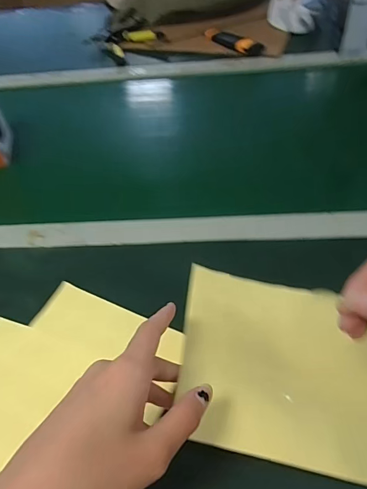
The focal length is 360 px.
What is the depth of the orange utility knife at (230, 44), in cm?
75.2
